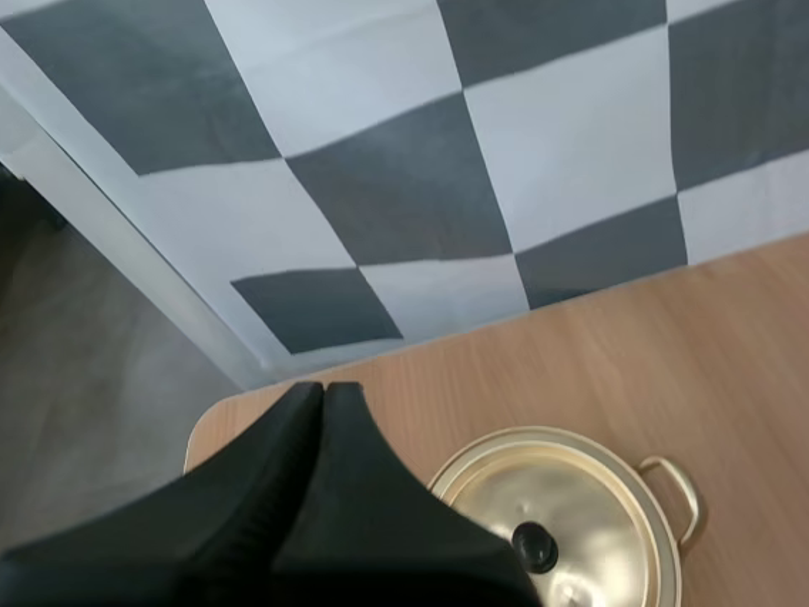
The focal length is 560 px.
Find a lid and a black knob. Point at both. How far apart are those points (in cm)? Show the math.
Lid: pixel (584, 525), depth ≈ 36.1 cm
Black knob: pixel (534, 543), depth ≈ 33.8 cm
Offset across the image ≈ 3.9 cm
Depth offset = 36.1 - 33.8 = 2.3 cm
Total distance = √(offset across the image² + depth offset²) = √(3.9² + 2.3²) = 4.5 cm
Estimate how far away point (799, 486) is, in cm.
39.0
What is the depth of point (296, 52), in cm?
40.5
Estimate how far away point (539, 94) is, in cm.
43.8
